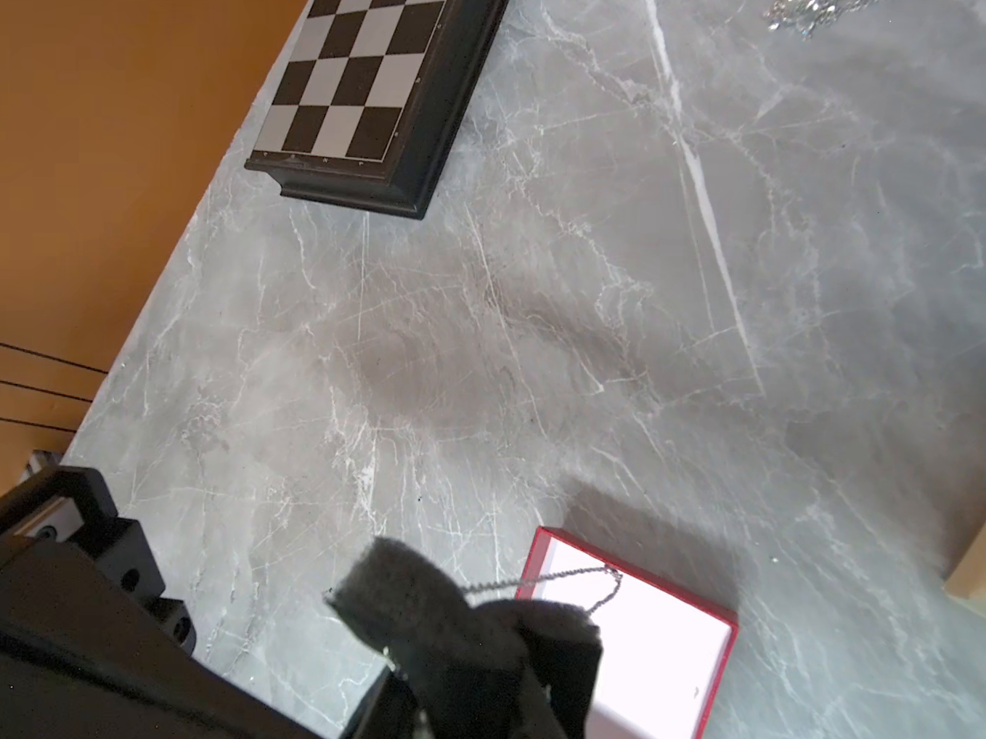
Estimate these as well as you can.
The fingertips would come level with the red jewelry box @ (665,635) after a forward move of 8 cm.
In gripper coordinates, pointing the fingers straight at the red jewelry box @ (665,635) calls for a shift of 9 cm to the right and 9 cm down.
